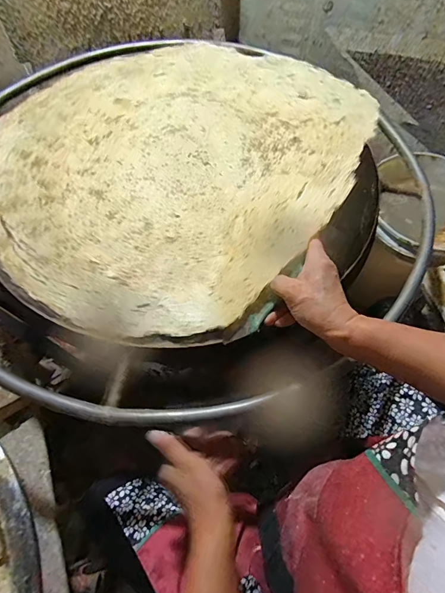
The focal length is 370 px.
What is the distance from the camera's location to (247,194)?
56.3 cm

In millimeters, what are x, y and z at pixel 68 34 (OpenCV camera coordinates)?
(-351, -599, 878)

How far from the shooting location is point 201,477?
1.270 feet

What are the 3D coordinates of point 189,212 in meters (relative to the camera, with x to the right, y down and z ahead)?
(-0.049, -0.125, 0.561)

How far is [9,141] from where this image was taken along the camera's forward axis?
633mm

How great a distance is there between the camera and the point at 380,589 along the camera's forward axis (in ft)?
0.512

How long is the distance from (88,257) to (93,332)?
11.4 centimetres

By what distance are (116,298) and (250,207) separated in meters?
0.225

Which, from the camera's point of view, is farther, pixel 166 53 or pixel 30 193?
pixel 166 53

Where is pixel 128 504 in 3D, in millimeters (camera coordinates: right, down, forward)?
(-138, 305, 532)

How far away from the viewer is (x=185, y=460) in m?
0.399

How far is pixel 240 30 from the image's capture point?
943 millimetres

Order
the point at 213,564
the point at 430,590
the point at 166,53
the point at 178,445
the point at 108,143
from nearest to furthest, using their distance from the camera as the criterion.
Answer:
the point at 430,590
the point at 213,564
the point at 178,445
the point at 108,143
the point at 166,53

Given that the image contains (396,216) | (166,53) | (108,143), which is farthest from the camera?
(396,216)

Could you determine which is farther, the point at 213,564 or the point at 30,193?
the point at 30,193

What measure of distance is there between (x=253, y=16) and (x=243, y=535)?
1098 mm

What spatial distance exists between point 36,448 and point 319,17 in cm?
106.3

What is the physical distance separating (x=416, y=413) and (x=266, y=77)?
0.639m

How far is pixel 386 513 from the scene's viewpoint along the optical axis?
0.181m

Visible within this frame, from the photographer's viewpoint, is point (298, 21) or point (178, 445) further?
point (298, 21)

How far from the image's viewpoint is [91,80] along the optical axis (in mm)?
728

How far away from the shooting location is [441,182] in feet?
2.928

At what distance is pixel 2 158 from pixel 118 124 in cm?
19.6
